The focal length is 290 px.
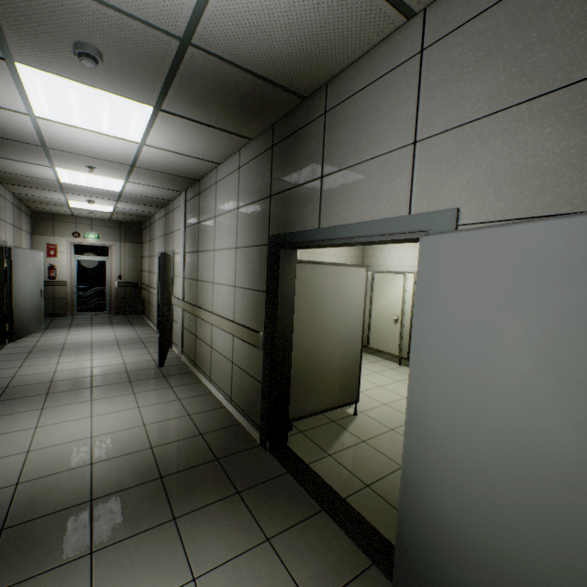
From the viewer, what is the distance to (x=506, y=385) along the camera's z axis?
1070mm

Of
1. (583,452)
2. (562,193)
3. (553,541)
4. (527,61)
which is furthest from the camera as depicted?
(527,61)

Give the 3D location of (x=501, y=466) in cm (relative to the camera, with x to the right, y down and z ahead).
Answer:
(77, 64, 108)

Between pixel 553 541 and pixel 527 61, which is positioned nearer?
pixel 553 541

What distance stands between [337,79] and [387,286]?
189 inches

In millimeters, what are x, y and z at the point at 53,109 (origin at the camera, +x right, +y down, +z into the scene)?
(-2322, -1781, 2842)

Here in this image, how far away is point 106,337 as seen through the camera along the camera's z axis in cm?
730

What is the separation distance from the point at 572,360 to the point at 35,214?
12281mm

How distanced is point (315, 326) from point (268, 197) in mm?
1494

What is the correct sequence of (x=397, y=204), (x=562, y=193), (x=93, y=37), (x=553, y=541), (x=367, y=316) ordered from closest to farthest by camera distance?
1. (x=553, y=541)
2. (x=562, y=193)
3. (x=397, y=204)
4. (x=93, y=37)
5. (x=367, y=316)

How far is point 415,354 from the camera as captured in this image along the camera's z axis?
1519mm

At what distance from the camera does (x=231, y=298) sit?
3820mm

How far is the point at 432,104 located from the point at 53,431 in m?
4.45

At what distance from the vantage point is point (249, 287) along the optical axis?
11.1 ft

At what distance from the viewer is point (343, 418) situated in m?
3.76

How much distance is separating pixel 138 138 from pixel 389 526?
4478 mm

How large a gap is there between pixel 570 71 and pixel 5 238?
28.6 feet

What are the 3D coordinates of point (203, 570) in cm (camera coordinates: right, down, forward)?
(-55, 169, 179)

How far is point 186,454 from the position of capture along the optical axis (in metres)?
2.89

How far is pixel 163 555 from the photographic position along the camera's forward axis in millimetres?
1871

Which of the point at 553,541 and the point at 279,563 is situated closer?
the point at 553,541

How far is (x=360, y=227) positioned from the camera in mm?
1946

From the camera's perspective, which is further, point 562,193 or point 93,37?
point 93,37
